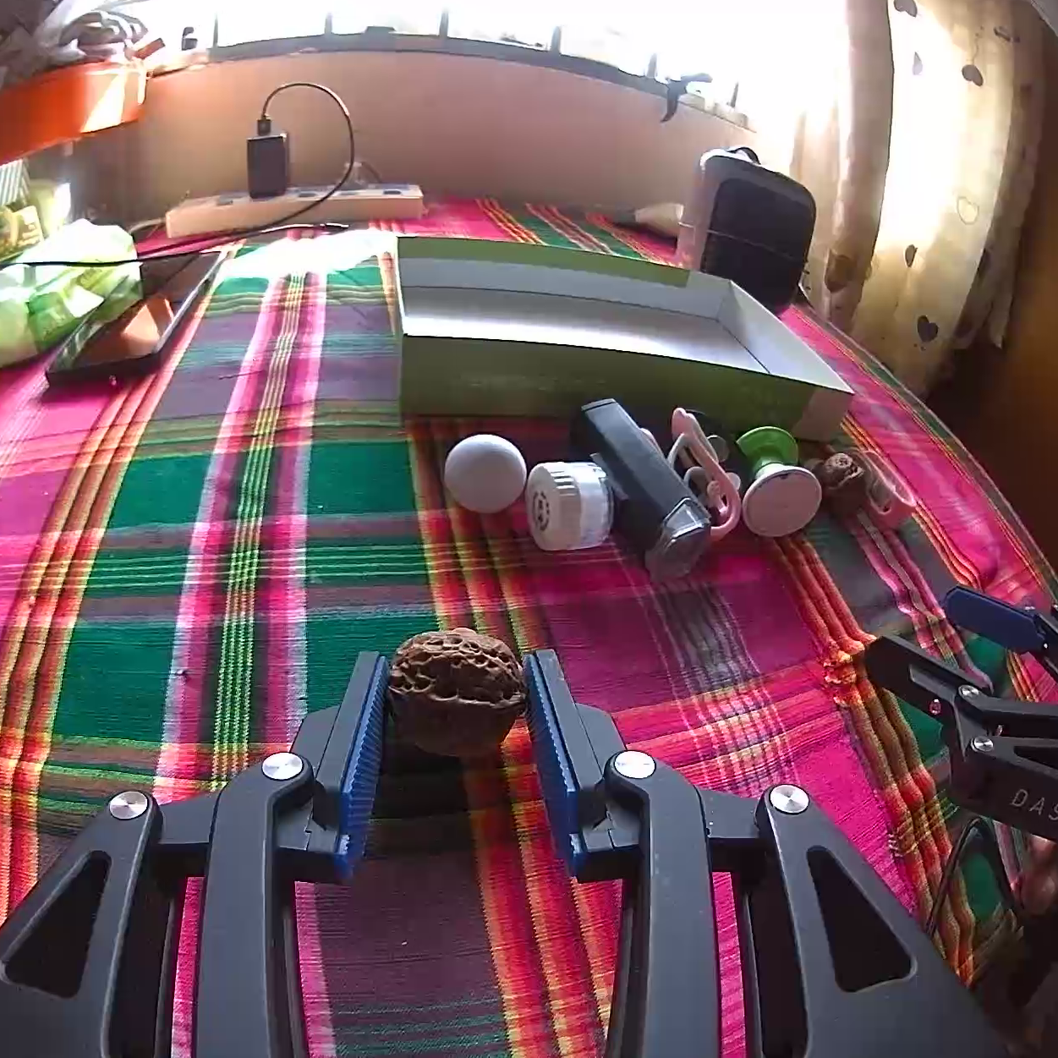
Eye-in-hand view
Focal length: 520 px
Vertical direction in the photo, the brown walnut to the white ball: up.
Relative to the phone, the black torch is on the right in the image.
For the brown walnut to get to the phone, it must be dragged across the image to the left.
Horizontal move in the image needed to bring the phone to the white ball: right.
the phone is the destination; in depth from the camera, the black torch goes farther
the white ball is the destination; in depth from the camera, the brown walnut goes farther
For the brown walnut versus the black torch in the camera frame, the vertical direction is down.
